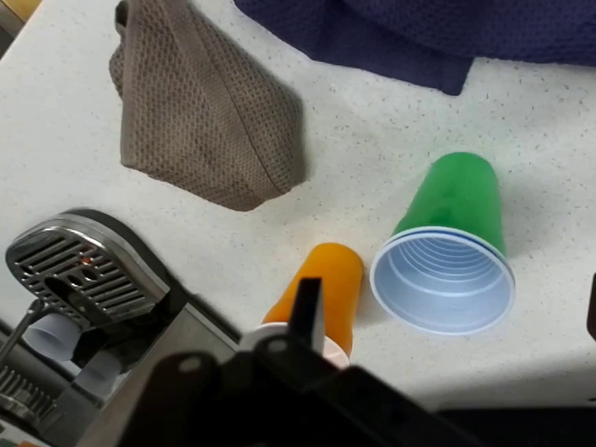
**Need depth of the brown towel near (x=210, y=116) from the camera. Report lengths in centimetres.**
approx. 37.7cm

**The green cup near (x=442, y=275) — how wide is it in reality? Report lengths in centimetres.**
approx. 8.0cm

**Please determine how far apart the green cup near (x=442, y=275) and the orange cup near (x=333, y=263) are. Report lengths in centimetres.**
approx. 13.4cm

**how long is the thing, the green cup near (x=442, y=275)
Report lengths in centimetres.**
approx. 11.4cm

